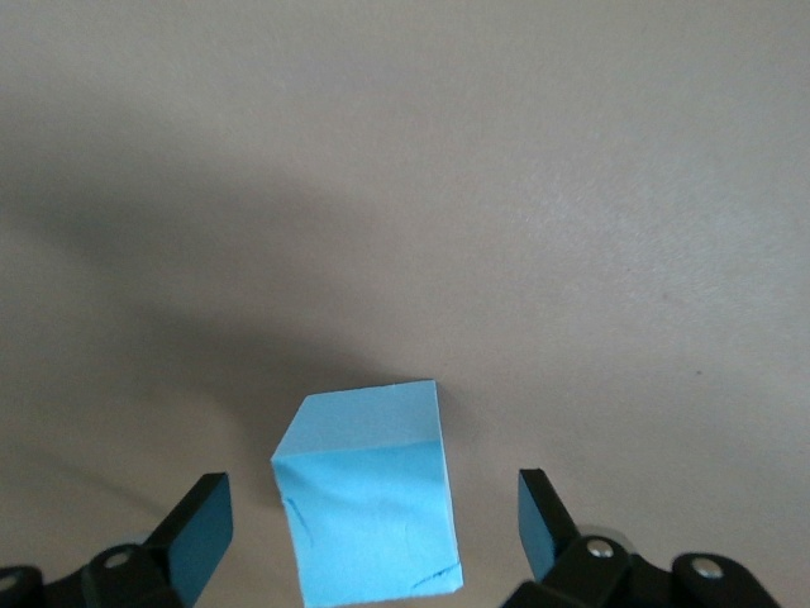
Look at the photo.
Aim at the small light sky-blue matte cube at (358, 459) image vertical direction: Up.
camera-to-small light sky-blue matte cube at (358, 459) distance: 15 centimeters.
